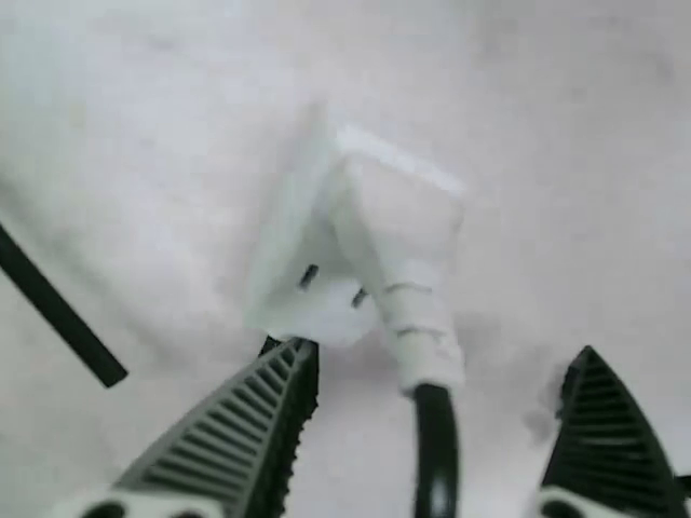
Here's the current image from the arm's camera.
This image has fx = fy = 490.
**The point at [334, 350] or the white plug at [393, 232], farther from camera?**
Between the white plug at [393, 232] and the point at [334, 350], the one that lies farther from the camera is the point at [334, 350].

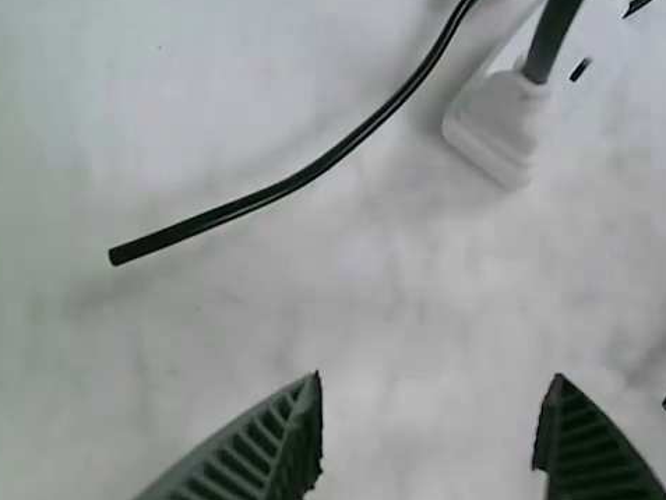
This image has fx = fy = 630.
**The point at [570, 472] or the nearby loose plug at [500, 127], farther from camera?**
Between the nearby loose plug at [500, 127] and the point at [570, 472], the one that lies farther from the camera is the nearby loose plug at [500, 127].

